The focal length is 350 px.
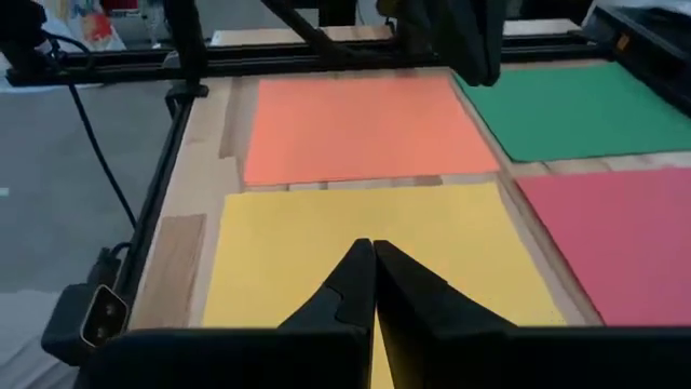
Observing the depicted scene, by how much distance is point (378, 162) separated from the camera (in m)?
0.43

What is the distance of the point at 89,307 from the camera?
0.25 m

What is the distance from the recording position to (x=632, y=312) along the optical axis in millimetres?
289

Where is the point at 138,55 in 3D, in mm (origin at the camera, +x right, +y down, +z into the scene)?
(-333, -228, 566)

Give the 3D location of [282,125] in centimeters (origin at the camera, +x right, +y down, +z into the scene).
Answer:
(-8.3, -9.5, 48.1)

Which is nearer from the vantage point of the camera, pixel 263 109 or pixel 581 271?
pixel 581 271

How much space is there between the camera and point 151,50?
0.58 meters

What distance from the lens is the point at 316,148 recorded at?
1.472 ft

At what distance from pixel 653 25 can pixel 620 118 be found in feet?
2.98

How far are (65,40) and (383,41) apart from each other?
0.53 m

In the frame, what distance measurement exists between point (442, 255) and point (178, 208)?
11.01 inches

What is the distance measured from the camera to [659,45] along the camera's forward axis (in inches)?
37.89

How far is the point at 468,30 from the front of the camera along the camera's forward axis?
6.53 inches

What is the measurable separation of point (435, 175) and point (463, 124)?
0.387 ft

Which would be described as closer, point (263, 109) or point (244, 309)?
point (244, 309)

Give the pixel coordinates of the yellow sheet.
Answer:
[356,232]

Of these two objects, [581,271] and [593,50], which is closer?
[581,271]

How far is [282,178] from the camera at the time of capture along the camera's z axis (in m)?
0.41
